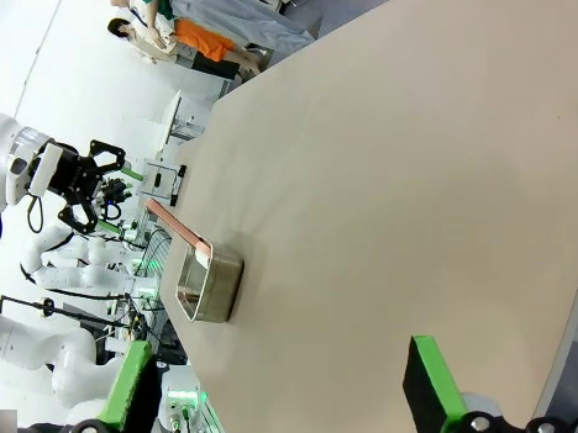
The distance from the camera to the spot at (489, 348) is 0.8 ft.
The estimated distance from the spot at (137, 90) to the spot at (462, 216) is 16.5 ft.
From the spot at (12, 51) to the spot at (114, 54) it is 3.9 ft.
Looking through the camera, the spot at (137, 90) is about 15.6 ft away.
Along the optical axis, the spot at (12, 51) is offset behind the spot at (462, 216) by 12.2 ft.
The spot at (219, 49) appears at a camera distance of 12.8 ft.
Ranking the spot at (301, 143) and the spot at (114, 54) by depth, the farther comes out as the spot at (114, 54).
